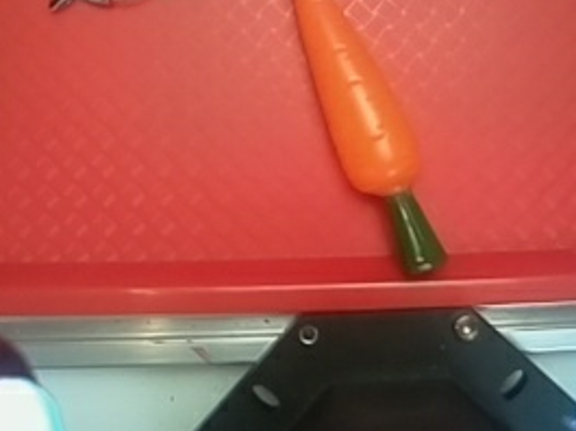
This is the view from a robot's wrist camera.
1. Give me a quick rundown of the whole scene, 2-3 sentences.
A toy carrot lies on a red textured tray, with its green end resting at the tray's near edge. A black bracket with screws sits at the bottom in front of a silvery strip. Part of a shiny metallic item shows at the top left, and a blurry dark and pale object is cut off at the bottom left.
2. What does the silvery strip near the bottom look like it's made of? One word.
Metal
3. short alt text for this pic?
Toy carrot on a red tray
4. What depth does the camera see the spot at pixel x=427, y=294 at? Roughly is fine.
roughly 27 cm
